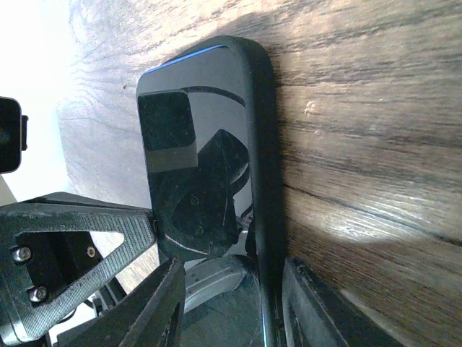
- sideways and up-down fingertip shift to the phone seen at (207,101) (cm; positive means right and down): -1.0, -5.2
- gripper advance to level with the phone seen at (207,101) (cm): 2.9
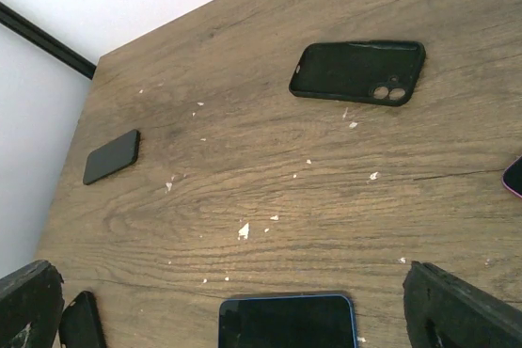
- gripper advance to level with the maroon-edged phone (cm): 18.7
